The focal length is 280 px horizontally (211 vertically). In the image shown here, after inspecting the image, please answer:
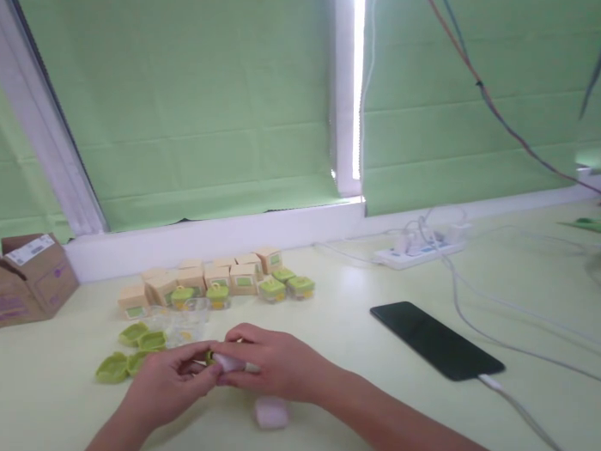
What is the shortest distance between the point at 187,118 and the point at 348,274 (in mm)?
659

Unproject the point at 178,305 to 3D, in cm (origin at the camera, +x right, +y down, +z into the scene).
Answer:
(-24.3, 21.6, 52.4)

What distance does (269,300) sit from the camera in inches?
21.56

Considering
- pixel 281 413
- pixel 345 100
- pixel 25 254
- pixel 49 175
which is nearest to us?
pixel 281 413

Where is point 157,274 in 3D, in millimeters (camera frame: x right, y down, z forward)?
(-320, 150, 579)

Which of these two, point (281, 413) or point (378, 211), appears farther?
point (378, 211)

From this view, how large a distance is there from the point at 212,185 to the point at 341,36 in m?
0.572

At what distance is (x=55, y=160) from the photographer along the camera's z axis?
1.853 ft

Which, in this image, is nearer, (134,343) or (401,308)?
(134,343)

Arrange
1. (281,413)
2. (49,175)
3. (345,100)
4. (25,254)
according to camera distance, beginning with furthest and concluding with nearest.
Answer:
(345,100)
(49,175)
(25,254)
(281,413)

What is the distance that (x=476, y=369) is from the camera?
16.34 inches

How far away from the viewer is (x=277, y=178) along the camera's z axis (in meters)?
0.851

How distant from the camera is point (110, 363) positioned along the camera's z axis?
0.357 meters

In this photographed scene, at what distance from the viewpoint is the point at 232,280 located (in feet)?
1.835

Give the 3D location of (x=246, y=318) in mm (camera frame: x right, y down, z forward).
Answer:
(-98, 228, 508)

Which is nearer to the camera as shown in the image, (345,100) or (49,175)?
(49,175)

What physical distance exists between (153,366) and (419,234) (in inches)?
25.32

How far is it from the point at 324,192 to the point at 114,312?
2.296 feet

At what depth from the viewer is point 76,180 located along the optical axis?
0.599 metres

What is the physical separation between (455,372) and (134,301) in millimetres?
518

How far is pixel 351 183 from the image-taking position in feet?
2.972

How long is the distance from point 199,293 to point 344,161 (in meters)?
0.640

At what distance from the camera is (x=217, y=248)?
2.534 feet
